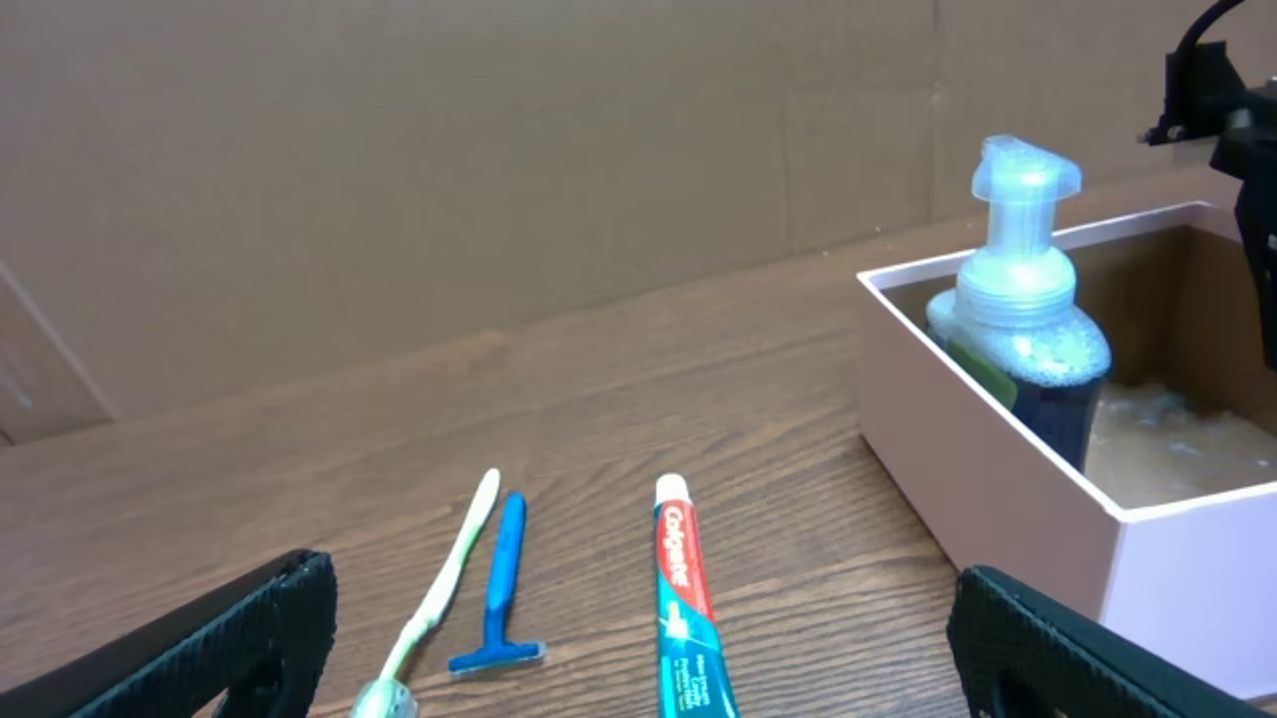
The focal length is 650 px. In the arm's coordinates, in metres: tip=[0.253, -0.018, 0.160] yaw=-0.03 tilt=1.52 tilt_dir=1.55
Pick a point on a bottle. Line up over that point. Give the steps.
Bottle: at (1008, 326)
Spot straight below the gripper: below the image
Offset right in the image ≈ 0.137 m
Offset up in the image ≈ 0.163 m
Image right, in the arm's axes = (cos(yaw), sin(yaw)) = (cos(-0.03), sin(-0.03)) = (1.000, -0.030)
Image up, in the arm's axes = (-sin(yaw), cos(yaw)) = (0.030, 1.000)
Move = offset right × image right + offset up × image up = 0.137 × (1.000, -0.030) + 0.163 × (0.030, 1.000) = (0.142, 0.159) m
Goal = tip + move = (0.253, -0.018) + (0.142, 0.159) = (0.395, 0.141) m
Length of the move = √(0.142² + 0.159²) = 0.213 m
Lined up already (within 0.02 m)? 0.213 ≥ 0.02, so no
